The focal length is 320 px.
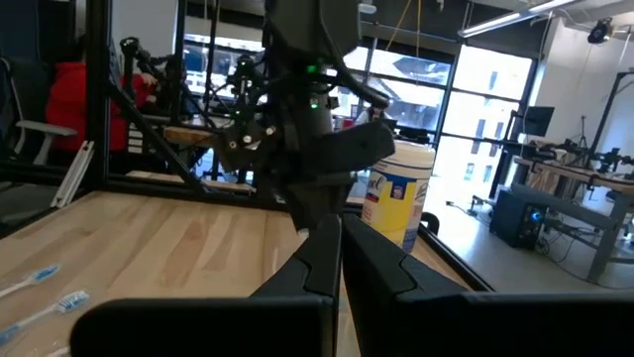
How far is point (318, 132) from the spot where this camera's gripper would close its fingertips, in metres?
0.154

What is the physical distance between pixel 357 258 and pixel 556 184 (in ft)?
13.638

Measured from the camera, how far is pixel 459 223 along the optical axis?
349.0 cm

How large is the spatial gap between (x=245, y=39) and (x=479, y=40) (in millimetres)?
3306

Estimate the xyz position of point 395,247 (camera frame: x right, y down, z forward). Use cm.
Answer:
(2.0, 1.8, 8.0)

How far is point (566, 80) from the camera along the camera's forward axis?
4409mm

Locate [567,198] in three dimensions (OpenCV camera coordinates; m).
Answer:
(2.597, 0.244, 3.291)

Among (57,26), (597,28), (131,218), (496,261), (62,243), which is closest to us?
(62,243)

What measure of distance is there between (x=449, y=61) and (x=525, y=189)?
86.49 inches

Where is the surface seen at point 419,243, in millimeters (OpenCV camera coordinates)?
(220, 144, 679)

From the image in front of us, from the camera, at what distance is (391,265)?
70mm

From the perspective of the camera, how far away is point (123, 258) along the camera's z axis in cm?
45.9

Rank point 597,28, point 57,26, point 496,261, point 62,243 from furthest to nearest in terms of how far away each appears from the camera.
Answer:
point 597,28
point 57,26
point 496,261
point 62,243

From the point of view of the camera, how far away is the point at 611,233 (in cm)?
254.1

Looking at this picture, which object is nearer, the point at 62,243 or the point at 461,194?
the point at 62,243

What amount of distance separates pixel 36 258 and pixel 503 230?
11.735 feet

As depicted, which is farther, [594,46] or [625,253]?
[594,46]

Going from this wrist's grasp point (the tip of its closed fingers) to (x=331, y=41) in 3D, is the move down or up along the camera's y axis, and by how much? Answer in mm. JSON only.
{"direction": "up", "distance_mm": 101}

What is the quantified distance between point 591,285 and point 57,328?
3.390 metres

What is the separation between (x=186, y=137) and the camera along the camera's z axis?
1.649 m

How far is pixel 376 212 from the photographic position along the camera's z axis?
22.26 inches

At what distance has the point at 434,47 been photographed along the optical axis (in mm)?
4558

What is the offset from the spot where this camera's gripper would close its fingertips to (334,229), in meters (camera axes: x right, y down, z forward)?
(-0.005, -0.003, -0.019)

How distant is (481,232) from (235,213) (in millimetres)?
3277

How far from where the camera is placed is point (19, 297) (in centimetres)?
35.3

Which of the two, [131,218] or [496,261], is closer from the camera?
[131,218]

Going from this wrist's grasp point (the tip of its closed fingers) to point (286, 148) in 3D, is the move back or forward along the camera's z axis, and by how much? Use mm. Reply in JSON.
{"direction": "forward", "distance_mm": 144}
